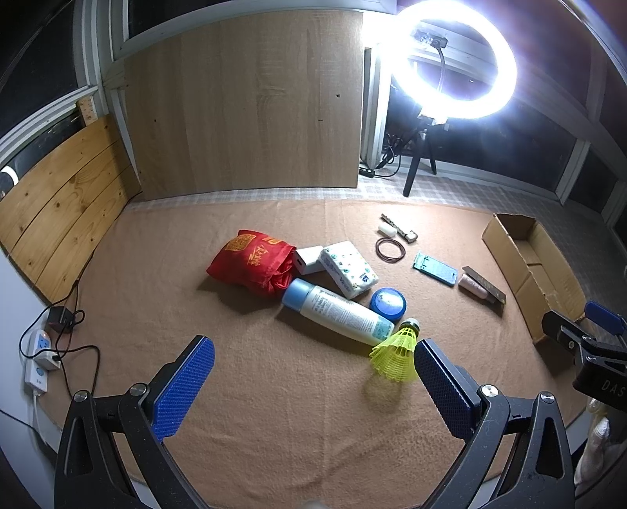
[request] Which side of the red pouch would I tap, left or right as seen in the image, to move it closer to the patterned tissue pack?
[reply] left
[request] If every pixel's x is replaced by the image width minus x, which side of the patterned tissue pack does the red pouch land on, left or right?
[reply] right
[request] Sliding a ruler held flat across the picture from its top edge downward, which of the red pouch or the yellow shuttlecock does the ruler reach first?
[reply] the red pouch
